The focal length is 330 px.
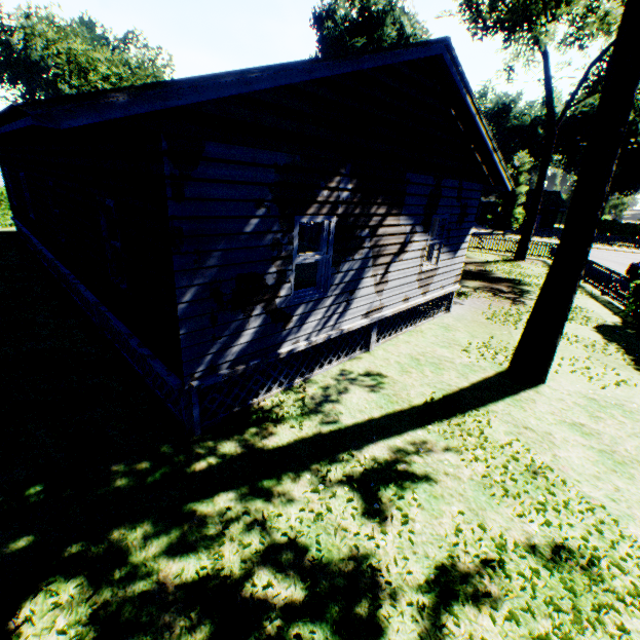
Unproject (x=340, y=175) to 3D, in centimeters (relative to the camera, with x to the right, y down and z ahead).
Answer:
(37, -265, 599)

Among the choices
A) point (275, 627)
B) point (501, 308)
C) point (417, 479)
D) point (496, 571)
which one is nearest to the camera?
point (275, 627)

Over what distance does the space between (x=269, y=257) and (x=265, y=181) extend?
1.17 meters

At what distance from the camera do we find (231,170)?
4503 mm

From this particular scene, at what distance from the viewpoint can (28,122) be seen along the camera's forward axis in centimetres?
277

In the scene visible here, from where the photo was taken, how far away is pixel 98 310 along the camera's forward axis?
8.40m

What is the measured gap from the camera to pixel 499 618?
11.5 ft

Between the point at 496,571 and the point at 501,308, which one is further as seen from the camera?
the point at 501,308

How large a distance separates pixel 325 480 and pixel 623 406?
7.25 m

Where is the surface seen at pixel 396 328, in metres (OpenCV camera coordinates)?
(2.25, 0.24, 9.74)

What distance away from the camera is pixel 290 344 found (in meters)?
6.51

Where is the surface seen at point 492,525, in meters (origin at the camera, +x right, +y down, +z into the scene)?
(2.35, 2.80, 4.48)

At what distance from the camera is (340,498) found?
4690 millimetres

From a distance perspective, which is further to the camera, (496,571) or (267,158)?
(267,158)

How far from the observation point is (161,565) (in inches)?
147

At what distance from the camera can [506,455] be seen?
223 inches

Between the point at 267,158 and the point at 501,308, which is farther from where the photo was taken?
the point at 501,308

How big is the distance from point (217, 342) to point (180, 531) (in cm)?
254

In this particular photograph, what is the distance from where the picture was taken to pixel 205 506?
4.42 metres

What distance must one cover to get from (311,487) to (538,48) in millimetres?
28517

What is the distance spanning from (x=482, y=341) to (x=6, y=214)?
86.9ft

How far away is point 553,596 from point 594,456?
3.23 metres

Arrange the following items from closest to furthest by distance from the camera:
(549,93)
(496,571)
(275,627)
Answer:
(275,627), (496,571), (549,93)
